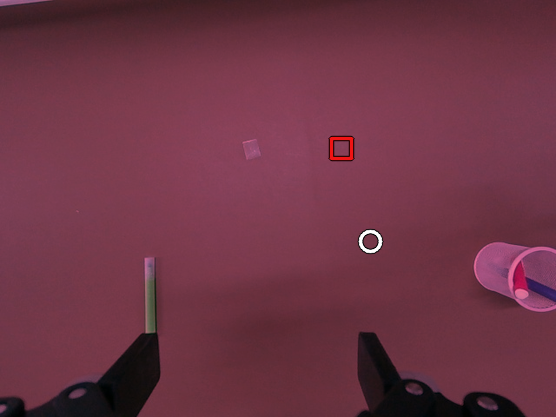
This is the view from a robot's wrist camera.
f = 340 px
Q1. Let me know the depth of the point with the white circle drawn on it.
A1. 55.7 cm.

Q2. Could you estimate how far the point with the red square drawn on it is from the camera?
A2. 55.6 cm.

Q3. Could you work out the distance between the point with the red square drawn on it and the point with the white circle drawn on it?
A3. 16.2 cm.

